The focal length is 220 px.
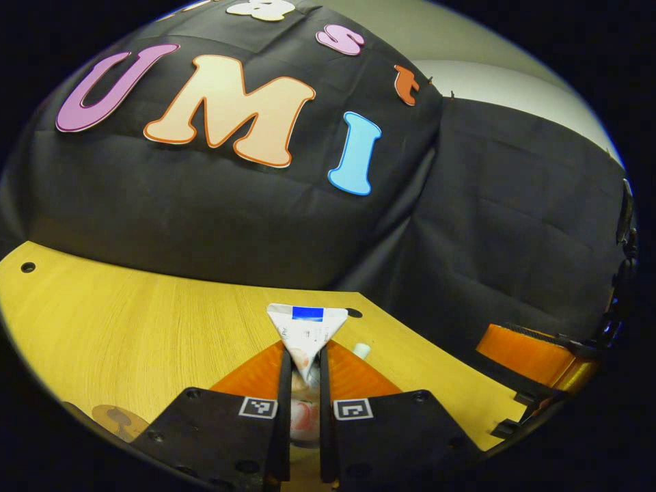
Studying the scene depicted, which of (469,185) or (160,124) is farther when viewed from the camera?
(469,185)

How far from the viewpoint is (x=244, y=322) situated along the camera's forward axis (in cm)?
35.9

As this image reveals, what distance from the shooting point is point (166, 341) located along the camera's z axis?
0.22 m

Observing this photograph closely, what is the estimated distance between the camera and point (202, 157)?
35.3 centimetres

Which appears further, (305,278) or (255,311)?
(305,278)

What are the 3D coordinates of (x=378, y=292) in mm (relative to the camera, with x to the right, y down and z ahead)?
(185, 190, 759)

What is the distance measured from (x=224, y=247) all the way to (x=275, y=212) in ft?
0.48

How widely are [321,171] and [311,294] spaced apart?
0.38 meters

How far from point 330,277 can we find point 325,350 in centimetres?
52.4

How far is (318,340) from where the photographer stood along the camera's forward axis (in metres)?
0.13

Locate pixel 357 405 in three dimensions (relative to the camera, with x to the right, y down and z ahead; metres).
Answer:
(0.012, 0.067, 0.061)

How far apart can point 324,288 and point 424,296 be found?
36.2 cm

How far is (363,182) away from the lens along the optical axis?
583 mm

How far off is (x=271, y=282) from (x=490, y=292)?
0.66 metres

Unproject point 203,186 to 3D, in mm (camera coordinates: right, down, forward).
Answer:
(-249, -139, 378)

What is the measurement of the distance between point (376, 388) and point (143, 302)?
40.4 cm

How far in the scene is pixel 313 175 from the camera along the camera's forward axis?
19.69 inches

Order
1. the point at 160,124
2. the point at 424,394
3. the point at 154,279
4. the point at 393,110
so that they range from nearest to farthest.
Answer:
the point at 424,394 → the point at 160,124 → the point at 154,279 → the point at 393,110

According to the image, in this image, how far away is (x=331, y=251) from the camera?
0.61 m

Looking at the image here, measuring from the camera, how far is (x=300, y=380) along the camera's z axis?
0.10 metres

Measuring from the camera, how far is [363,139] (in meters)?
0.54

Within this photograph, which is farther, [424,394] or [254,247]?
[254,247]

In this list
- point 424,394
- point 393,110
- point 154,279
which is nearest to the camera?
point 424,394
